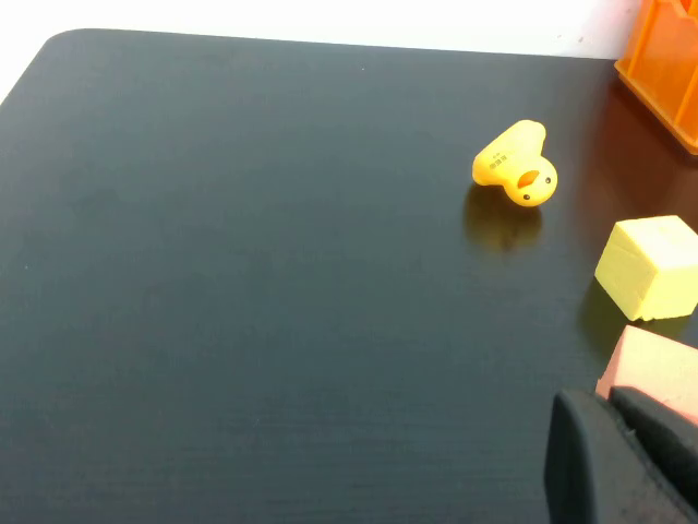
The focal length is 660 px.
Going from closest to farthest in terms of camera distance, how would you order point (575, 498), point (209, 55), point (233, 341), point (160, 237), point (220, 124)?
point (575, 498)
point (233, 341)
point (160, 237)
point (220, 124)
point (209, 55)

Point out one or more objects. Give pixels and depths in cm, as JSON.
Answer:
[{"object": "cutlery holder", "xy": [664, 67], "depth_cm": 49.7}, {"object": "yellow cube", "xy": [651, 266], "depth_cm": 30.7}, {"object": "pink-orange cube", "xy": [653, 370], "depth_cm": 25.3}, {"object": "yellow rubber duck", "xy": [515, 164], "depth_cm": 38.0}]

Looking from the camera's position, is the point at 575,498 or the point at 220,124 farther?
the point at 220,124

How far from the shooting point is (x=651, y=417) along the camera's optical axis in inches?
3.85

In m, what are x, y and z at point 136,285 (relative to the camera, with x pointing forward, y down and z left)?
(0.320, 0.007, 0.101)

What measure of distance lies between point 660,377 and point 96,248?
26.7 centimetres

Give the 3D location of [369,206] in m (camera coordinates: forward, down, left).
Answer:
(0.387, -0.038, -0.014)

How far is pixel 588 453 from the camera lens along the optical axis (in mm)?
88

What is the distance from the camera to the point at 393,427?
0.267 metres

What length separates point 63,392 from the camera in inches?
10.57

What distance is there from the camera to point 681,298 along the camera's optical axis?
0.322 meters

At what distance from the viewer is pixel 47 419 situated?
0.846 ft

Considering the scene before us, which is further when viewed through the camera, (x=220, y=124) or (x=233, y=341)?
(x=220, y=124)

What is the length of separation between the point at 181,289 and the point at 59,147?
157 mm

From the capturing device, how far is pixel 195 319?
0.306 metres

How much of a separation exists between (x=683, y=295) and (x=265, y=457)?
0.214 metres

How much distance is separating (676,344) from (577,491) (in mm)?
199

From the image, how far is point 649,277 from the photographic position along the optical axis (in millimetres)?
309
